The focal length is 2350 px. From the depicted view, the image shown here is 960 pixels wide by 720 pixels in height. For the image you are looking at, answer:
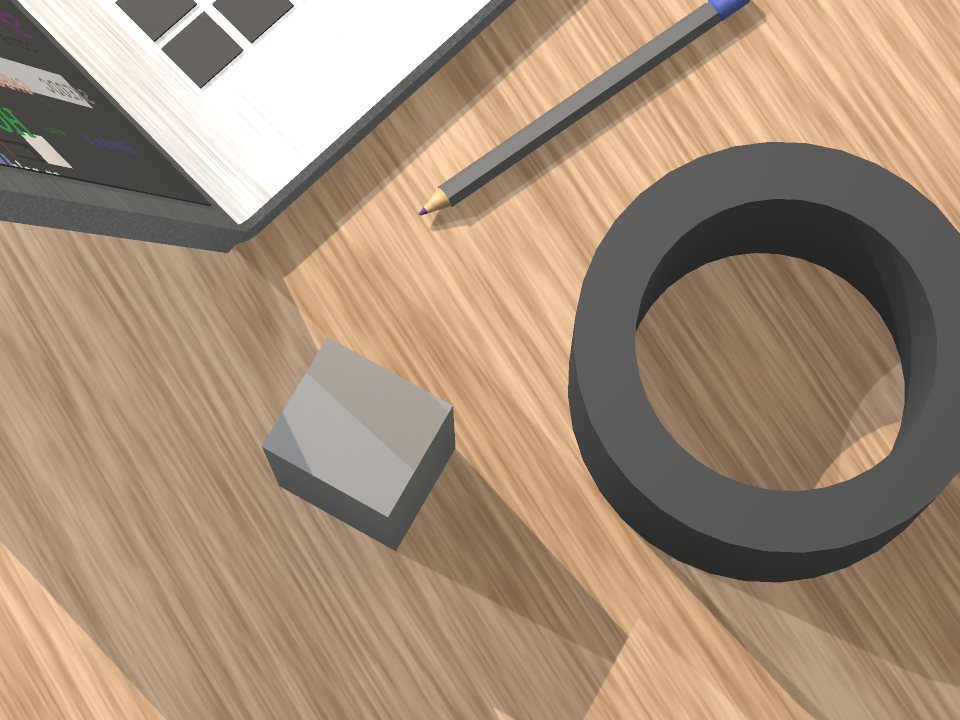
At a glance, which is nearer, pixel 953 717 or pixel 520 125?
pixel 953 717

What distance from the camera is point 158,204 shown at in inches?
23.09

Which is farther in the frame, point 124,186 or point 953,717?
point 953,717

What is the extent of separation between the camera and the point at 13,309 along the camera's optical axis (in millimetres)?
645

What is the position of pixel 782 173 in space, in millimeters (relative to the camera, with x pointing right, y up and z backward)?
(77, 48, -603)

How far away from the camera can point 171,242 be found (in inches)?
23.56

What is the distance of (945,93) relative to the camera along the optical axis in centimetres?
65.9

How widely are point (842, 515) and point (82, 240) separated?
0.222 m

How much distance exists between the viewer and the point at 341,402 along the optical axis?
0.586 m

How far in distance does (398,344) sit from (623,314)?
0.076 metres

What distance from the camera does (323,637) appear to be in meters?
0.623

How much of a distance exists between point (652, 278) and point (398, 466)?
83 mm

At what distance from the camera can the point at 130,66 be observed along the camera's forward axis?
649mm

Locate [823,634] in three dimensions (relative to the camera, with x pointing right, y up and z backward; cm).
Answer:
(9.1, -7.3, -62.2)

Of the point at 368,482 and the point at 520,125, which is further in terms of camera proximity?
the point at 520,125

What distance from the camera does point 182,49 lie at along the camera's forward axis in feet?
2.128

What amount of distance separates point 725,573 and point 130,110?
205 mm
